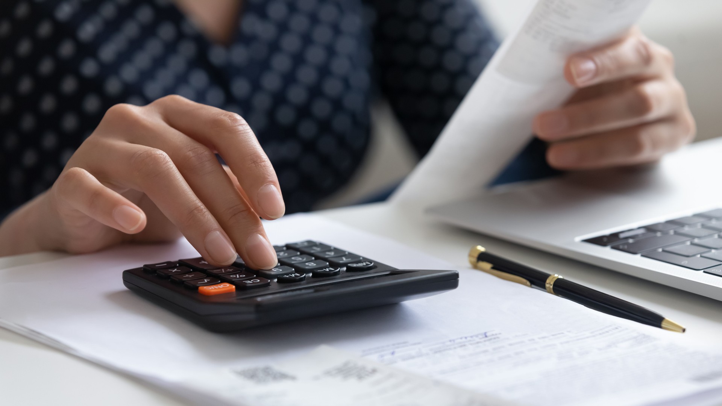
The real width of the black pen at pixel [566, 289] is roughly 1 cm.
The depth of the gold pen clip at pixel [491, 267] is 53 cm.
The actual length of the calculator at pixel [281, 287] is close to 15 cm.
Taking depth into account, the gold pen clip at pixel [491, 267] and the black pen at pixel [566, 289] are 5 cm apart.
